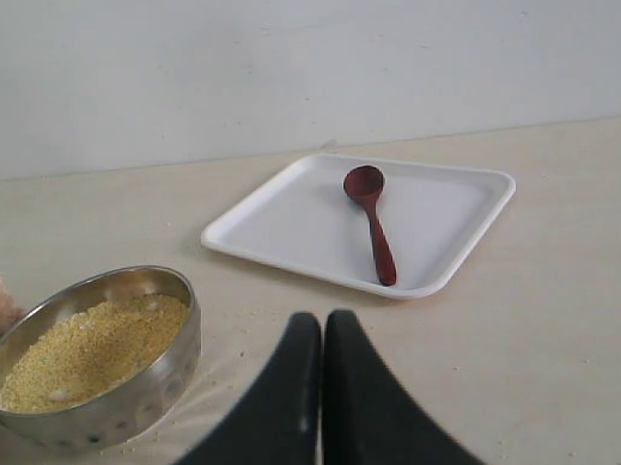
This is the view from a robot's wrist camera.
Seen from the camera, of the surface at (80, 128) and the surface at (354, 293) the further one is the surface at (80, 128).
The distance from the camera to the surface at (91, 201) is 75 cm.
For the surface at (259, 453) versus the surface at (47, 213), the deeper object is the surface at (47, 213).
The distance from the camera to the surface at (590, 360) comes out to 36 cm.
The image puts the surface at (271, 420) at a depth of 8 cm.
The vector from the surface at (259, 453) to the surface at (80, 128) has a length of 80 cm.
